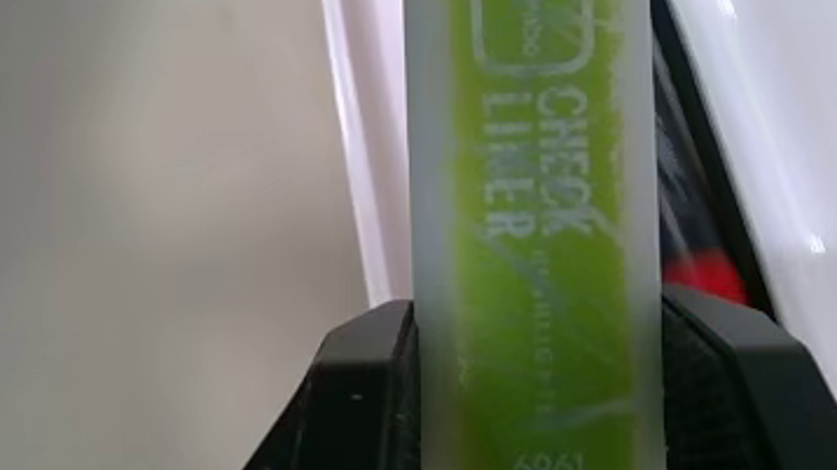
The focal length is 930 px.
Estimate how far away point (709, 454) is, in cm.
7.6
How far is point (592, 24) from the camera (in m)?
0.086
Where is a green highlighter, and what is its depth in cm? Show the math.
Position in the image: (524, 150)
Edge pixels: (412, 168), (655, 159)
Span in pixels = √((655 − 412)² + (168 − 159)²) = 243 px
True span ≈ 2.4 cm
Distance from the camera = focal length × true span ÷ span in pixels = 930 × 2.4 ÷ 243 = 9.2 cm
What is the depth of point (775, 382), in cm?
7.2
